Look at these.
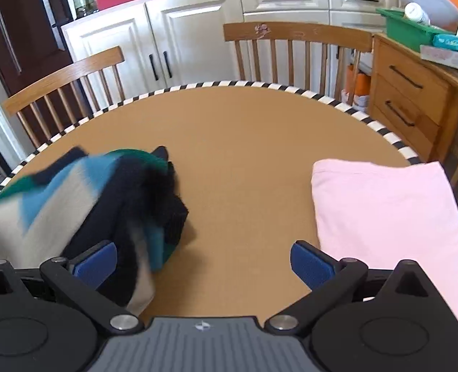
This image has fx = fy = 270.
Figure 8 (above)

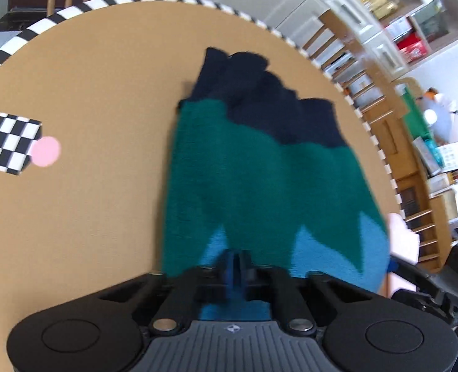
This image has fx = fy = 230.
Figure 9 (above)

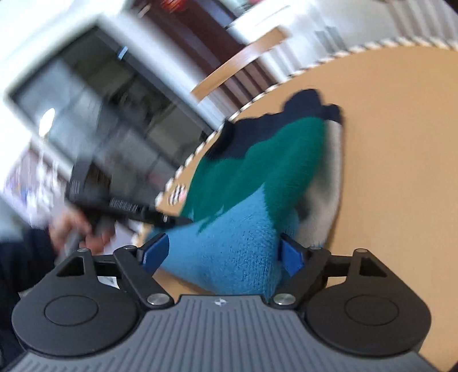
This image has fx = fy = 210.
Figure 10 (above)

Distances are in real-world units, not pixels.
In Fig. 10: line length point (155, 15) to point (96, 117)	1478 millimeters
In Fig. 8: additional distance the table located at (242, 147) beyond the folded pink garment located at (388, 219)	170 millimeters
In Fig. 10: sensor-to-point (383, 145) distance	169 millimeters
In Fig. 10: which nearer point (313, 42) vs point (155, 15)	point (313, 42)
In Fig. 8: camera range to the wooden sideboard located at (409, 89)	691 millimeters
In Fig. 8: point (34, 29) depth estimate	1305 millimeters
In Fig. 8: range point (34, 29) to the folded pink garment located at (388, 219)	2191 millimeters
